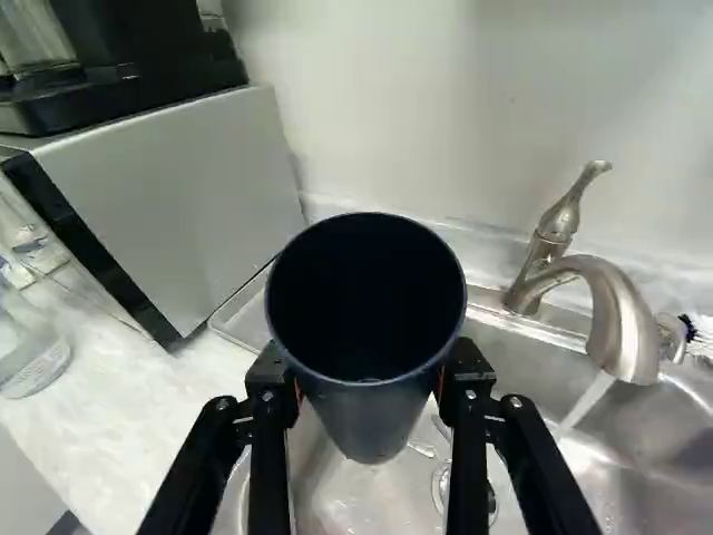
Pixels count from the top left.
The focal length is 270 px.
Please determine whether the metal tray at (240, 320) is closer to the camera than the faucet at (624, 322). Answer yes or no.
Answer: no
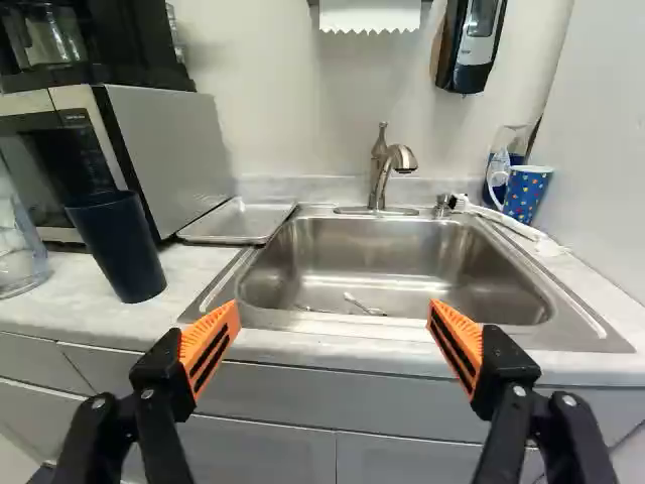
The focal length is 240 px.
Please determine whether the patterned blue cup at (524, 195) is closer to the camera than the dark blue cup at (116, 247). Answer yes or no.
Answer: no
